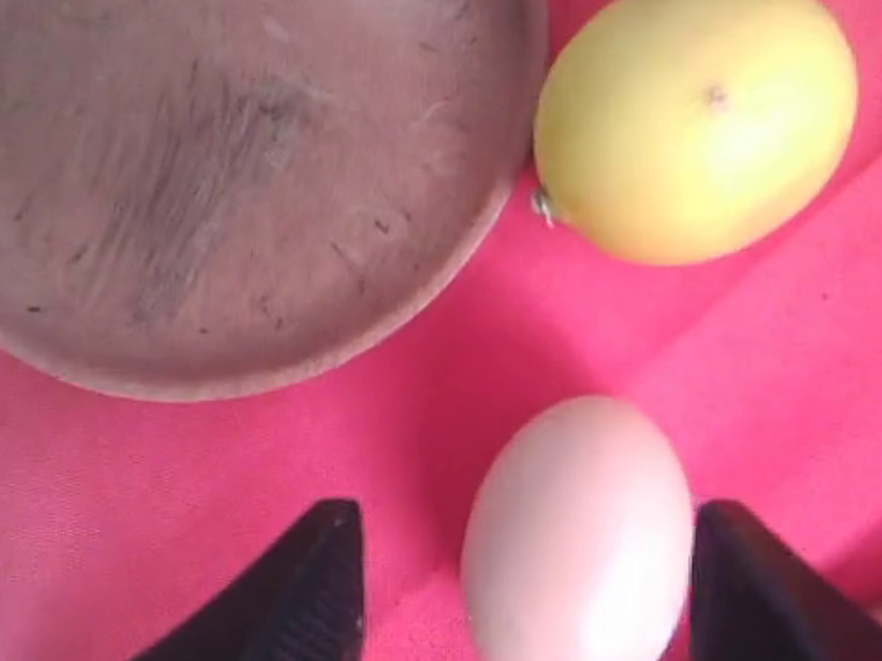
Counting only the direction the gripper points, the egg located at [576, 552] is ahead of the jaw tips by 29 millimeters.
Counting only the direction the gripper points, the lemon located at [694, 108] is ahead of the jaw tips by 54 millimeters.
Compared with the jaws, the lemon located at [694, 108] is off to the right.
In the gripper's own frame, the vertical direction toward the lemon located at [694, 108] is up.
